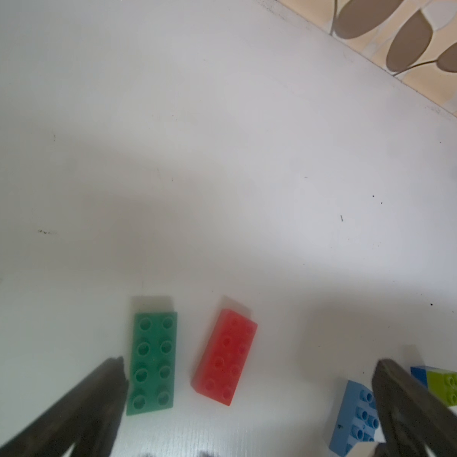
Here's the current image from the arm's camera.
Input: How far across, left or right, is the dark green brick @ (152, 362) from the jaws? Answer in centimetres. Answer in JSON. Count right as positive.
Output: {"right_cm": -7.2}
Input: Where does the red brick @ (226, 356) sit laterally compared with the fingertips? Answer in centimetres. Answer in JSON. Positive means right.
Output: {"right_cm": -2.0}
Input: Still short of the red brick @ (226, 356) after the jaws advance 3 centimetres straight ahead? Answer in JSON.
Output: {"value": true}
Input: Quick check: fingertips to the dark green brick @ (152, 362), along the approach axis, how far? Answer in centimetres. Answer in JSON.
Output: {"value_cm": 6.4}
